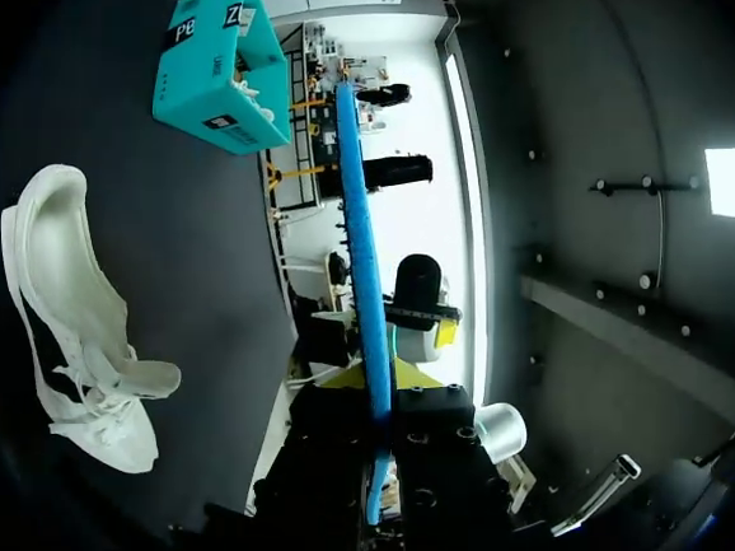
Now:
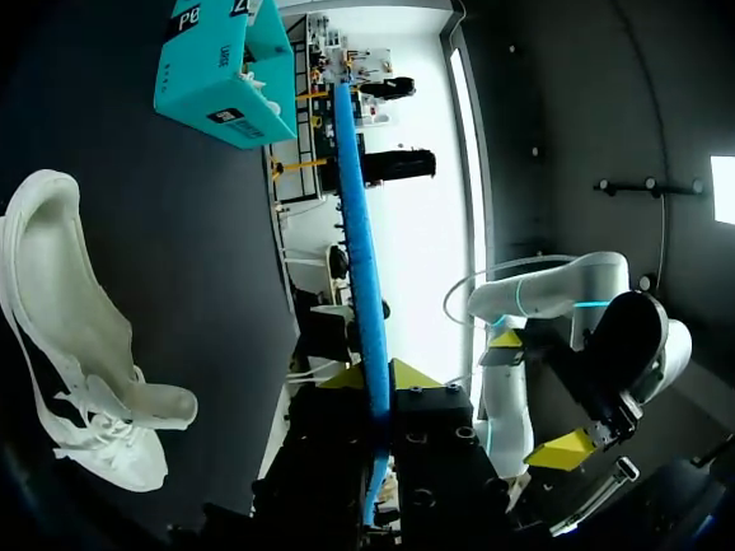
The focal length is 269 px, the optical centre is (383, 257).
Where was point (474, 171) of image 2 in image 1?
[472, 175]
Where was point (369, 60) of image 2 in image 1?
[365, 68]
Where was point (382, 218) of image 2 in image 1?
[380, 223]
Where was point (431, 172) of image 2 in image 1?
[428, 177]
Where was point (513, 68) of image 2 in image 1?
[508, 72]
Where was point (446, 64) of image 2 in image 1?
[442, 70]
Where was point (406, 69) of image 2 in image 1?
[402, 76]
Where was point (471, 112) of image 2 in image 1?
[467, 117]
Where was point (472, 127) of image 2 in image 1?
[469, 132]
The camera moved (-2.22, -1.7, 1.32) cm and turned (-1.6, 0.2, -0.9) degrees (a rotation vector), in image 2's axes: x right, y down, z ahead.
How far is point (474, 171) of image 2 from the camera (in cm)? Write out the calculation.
Match in image 1: (472, 175)
Lens distortion: too large to triangulate
Depth by eye ~ 289.7 cm
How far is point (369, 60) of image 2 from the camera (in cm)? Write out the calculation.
Match in image 1: (365, 68)
Lens distortion: too large to triangulate
Depth by eye ~ 280.9 cm
